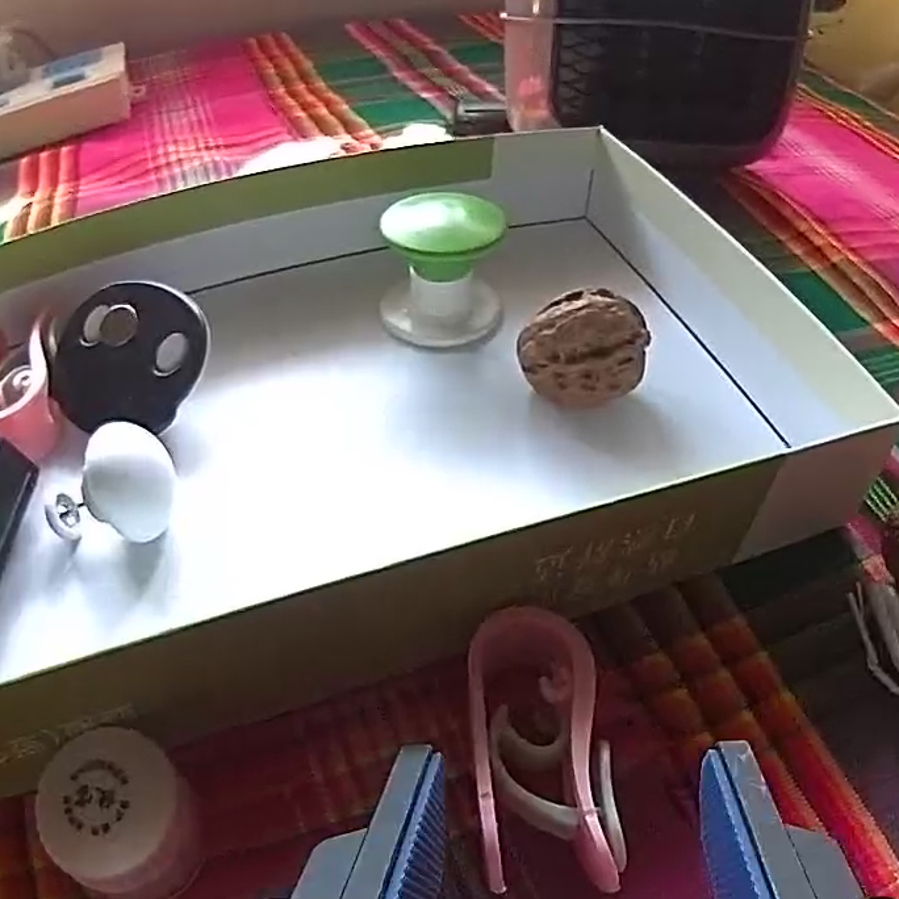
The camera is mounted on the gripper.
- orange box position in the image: No orange box in this image.
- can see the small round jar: Yes.
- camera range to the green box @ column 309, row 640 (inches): 4.8
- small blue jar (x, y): Not in view.
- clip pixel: column 536, row 743
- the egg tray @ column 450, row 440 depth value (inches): Not in view.
